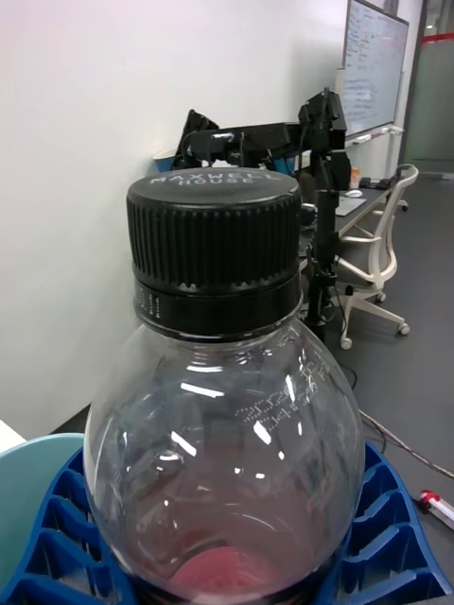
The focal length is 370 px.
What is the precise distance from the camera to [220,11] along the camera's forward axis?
6.187ft

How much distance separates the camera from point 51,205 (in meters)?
1.419

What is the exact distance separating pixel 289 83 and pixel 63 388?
8.139ft

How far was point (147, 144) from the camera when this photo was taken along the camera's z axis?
171.3 centimetres

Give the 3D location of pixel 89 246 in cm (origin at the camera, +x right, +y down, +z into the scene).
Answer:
(-58.4, -25.6, 160.4)

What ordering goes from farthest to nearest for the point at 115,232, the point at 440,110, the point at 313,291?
the point at 440,110 → the point at 115,232 → the point at 313,291

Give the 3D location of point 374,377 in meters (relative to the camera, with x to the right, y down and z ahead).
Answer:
(0.772, 0.374, 1.906)

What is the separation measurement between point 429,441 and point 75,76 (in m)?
2.020

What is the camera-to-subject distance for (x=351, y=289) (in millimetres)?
2300

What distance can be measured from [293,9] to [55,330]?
99.67 inches

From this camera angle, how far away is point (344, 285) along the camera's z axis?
2353 mm

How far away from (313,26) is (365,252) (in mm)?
1821

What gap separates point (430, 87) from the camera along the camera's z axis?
516.9 cm

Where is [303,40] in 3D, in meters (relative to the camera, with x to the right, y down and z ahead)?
(0.565, -1.902, 2.625)

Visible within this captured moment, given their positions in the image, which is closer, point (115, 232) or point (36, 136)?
point (36, 136)

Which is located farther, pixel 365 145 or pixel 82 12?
pixel 365 145

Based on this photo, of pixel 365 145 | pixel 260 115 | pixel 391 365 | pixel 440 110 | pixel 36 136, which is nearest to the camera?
pixel 36 136

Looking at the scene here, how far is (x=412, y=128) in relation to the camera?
554.0 cm

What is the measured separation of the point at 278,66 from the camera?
8.012 ft

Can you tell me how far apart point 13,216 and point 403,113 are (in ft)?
18.416

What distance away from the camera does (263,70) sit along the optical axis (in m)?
2.313

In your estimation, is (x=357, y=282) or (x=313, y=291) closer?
(x=313, y=291)

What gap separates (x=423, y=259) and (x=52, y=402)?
2983 mm
